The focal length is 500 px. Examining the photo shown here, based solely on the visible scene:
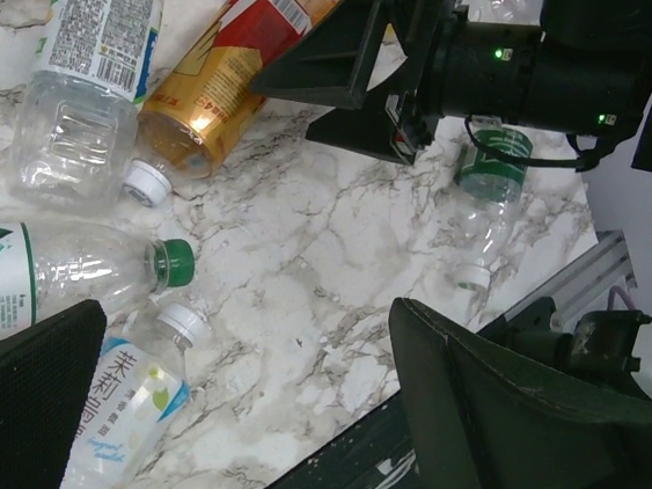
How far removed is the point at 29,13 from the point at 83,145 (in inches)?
4.77

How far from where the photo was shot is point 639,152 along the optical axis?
27.6 cm

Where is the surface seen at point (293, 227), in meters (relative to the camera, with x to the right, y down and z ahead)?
(-0.029, -0.014, 0.428)

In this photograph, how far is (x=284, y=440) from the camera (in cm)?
40.9

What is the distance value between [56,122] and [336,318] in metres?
0.281

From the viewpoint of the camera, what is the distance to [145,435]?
28.0cm

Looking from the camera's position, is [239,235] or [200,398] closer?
[200,398]

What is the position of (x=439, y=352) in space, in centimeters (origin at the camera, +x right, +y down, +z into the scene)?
(2.4, 2.4, 11.4)

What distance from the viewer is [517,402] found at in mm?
81

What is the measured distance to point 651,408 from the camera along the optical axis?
0.077 metres

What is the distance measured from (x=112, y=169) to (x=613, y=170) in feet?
2.322

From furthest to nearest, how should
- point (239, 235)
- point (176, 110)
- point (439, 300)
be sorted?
point (439, 300), point (239, 235), point (176, 110)

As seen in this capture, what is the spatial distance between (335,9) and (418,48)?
0.175 ft

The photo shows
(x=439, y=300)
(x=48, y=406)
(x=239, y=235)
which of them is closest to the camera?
(x=48, y=406)

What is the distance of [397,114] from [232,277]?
6.95 inches

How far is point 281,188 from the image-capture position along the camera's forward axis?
16.64 inches

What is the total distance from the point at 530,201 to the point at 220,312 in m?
0.444

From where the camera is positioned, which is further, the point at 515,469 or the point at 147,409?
the point at 147,409

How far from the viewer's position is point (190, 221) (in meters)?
0.369

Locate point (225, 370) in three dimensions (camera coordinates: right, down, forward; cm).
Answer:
(-7.8, 9.7, 38.0)

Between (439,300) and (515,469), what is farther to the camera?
(439,300)

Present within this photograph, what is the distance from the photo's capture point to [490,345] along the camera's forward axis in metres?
0.109

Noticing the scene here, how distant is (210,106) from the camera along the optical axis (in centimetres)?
31.3
